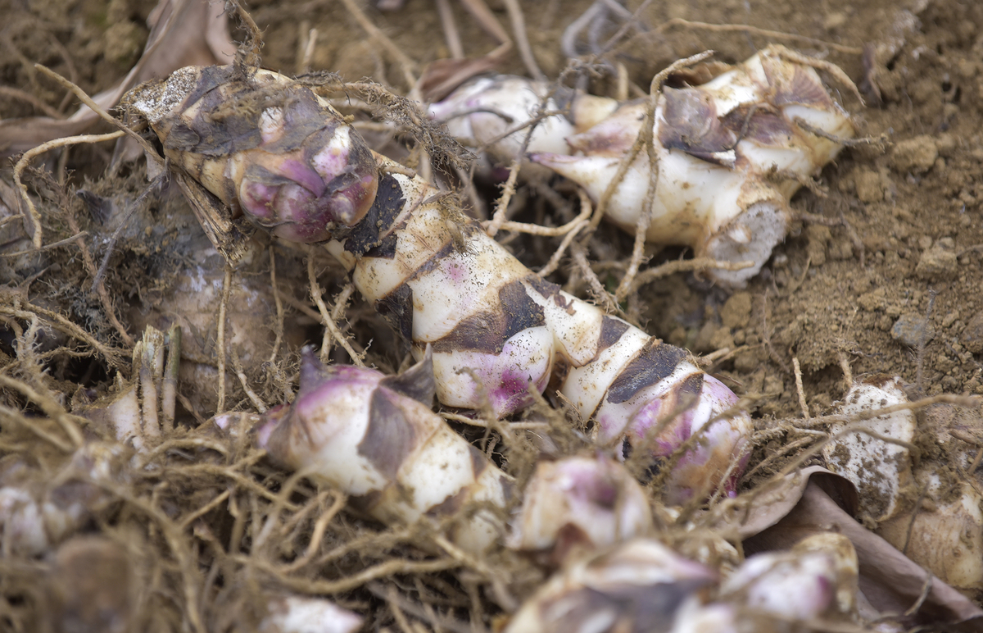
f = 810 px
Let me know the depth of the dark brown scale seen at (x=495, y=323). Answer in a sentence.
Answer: The depth of the dark brown scale seen at (x=495, y=323) is 24.2 cm.
